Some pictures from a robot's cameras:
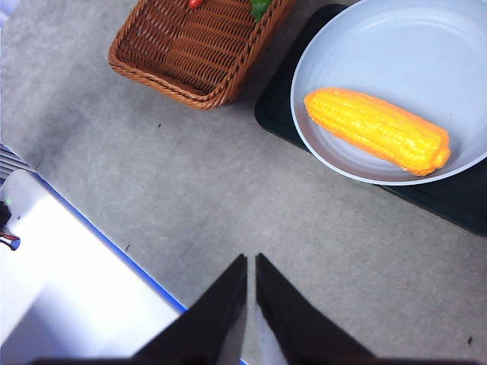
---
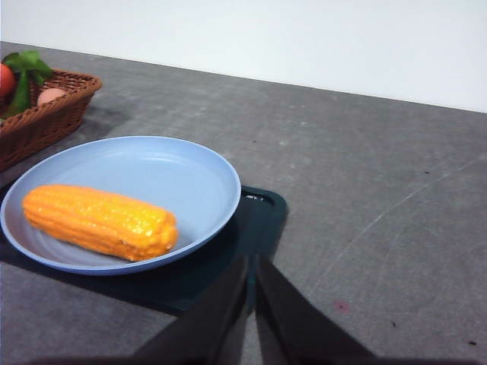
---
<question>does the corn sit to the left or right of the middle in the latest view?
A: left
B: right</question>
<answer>A</answer>
